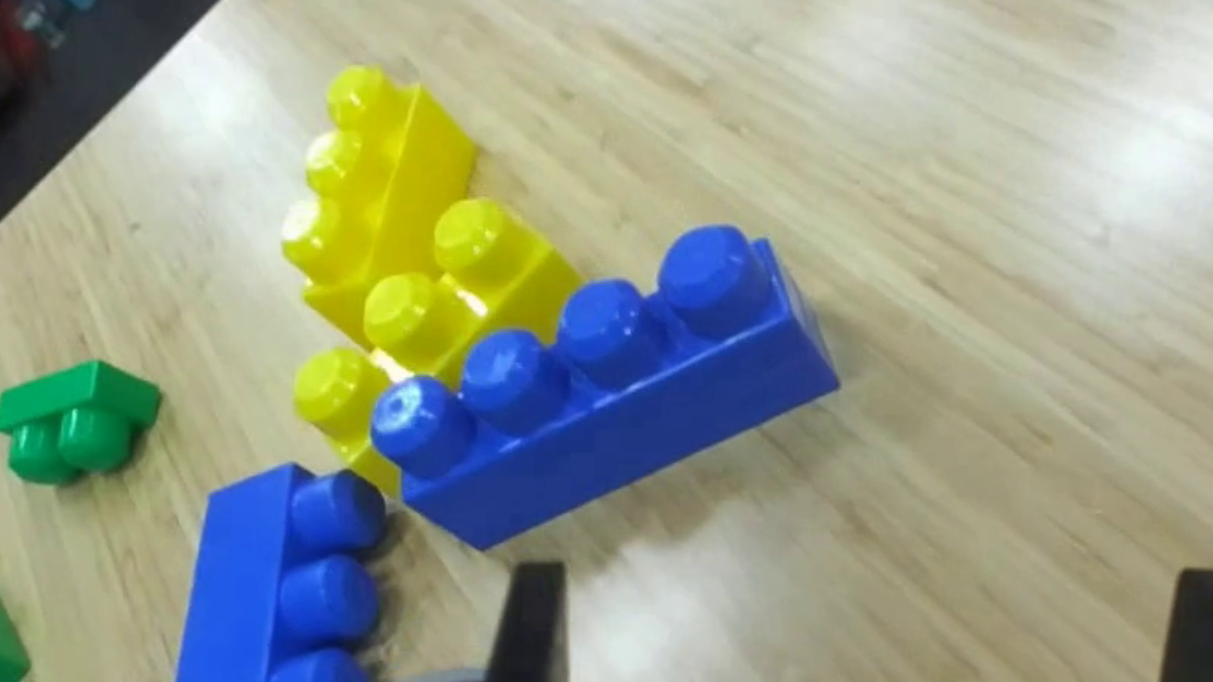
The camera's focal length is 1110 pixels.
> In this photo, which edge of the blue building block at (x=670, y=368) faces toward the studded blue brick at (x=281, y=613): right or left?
left
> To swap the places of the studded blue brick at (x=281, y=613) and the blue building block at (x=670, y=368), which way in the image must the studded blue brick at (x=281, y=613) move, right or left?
right
